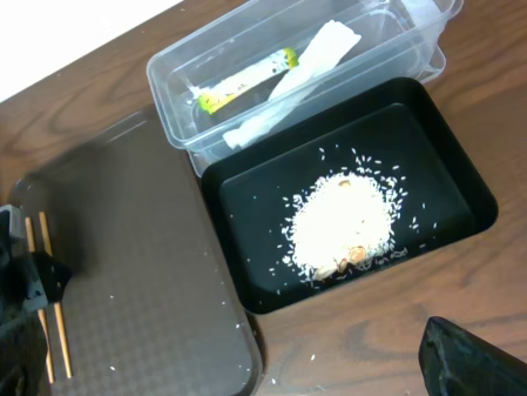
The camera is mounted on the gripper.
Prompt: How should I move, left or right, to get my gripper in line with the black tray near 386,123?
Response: Relative to my fingers, the black tray near 386,123 is on my right.

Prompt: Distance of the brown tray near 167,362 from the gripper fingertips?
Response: From the fingertips, the distance to the brown tray near 167,362 comes to 39.8 centimetres.

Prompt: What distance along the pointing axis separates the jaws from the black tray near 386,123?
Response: The remaining forward travel before the fingers are even with the black tray near 386,123 is 37.6 centimetres.

